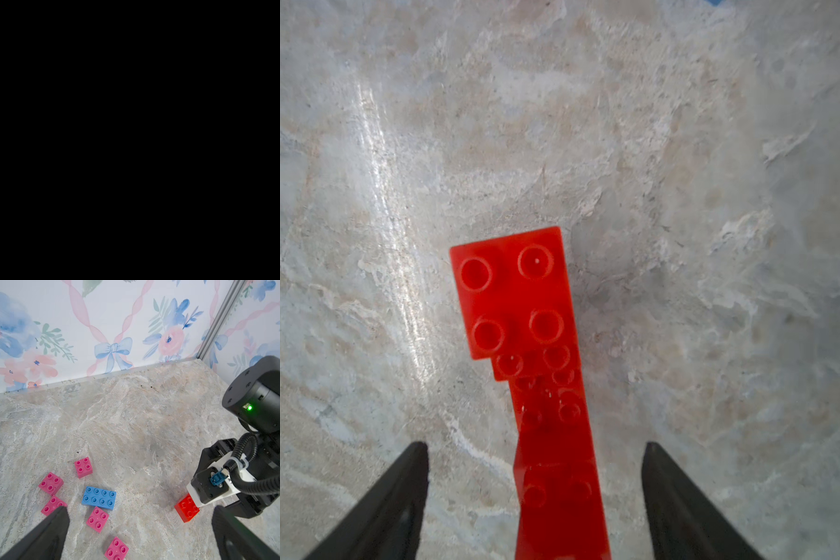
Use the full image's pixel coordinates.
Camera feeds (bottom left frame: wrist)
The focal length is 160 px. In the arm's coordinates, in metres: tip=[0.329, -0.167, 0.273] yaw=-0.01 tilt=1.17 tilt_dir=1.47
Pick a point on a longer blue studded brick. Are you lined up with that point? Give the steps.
Longer blue studded brick: pixel (99, 497)
Spot straight below the gripper: (112, 543)
Offset right in the picture ≈ -0.035 m
Offset up in the picture ≈ 0.071 m
Picture right, in the arm's axes = (cos(yaw), sin(yaw)) = (cos(-0.01), sin(-0.01)) = (1.000, -0.010)
Picture up, in the arm's axes = (-sin(yaw), cos(yaw)) = (0.010, 1.000)
Move = offset right · picture right + offset up · picture up = -0.035 · (1.000, -0.010) + 0.071 · (0.010, 1.000) = (-0.034, 0.071) m
Target = tip + move = (0.329, -0.167) + (-0.034, 0.071) = (0.295, -0.096) m
Length of the move = √((-0.034)² + 0.071²) = 0.079 m
Lined up (within 0.02 m)? 0.079 ≥ 0.02, so no
